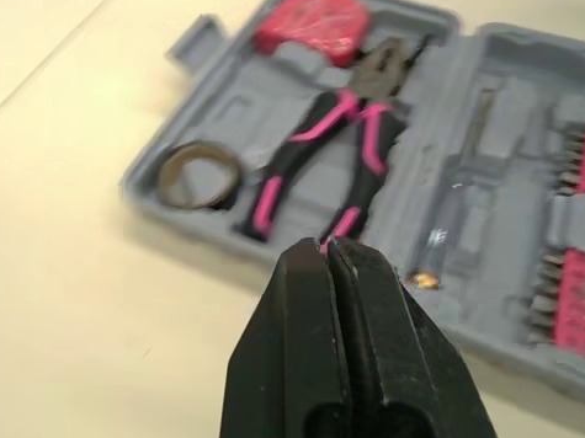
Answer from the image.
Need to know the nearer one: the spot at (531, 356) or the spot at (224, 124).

The spot at (531, 356).

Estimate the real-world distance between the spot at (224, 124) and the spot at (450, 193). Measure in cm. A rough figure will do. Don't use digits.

Twelve centimetres.

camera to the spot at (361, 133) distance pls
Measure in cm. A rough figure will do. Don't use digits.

Twenty-five centimetres.

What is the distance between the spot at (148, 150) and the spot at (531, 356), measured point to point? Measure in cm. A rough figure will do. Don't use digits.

Nineteen centimetres.

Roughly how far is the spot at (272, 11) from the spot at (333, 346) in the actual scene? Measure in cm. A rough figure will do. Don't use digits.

Twenty-eight centimetres.

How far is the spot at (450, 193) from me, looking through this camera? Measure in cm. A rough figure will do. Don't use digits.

Twenty-three centimetres.

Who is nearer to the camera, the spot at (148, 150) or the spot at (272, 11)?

The spot at (148, 150).

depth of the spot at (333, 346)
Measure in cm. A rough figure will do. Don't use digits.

Six centimetres.

